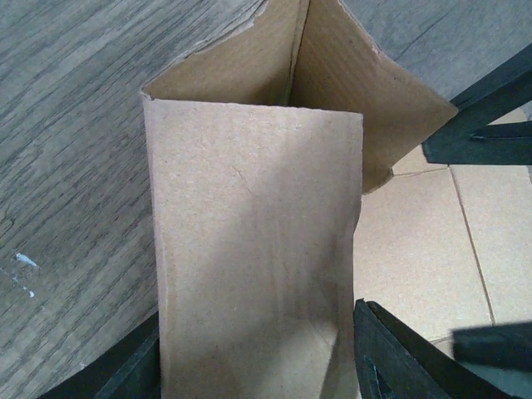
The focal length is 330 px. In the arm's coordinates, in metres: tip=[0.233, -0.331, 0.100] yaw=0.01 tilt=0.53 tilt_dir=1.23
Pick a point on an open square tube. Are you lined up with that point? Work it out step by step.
Open square tube: at (250, 224)
Spot straight below the gripper: (271, 321)
Error right in the picture: about -0.009 m
Error up in the picture: about 0.028 m
Picture right, in the arm's axes = (cos(yaw), sin(yaw)) = (cos(0.01), sin(0.01)) = (1.000, 0.010)
Picture up, in the arm's axes = (-sin(yaw), cos(yaw)) = (-0.010, 1.000)
Move = error right * picture right + error up * picture up = -0.009 * (1.000, 0.010) + 0.028 * (-0.010, 1.000) = (-0.009, 0.028) m
Target = tip + move = (0.233, -0.331) + (-0.009, 0.028) = (0.224, -0.303) m
Distance to move = sqrt((-0.009)^2 + 0.028^2) = 0.029 m
Lined up (within 0.02 m)? 0.029 >= 0.02, so no
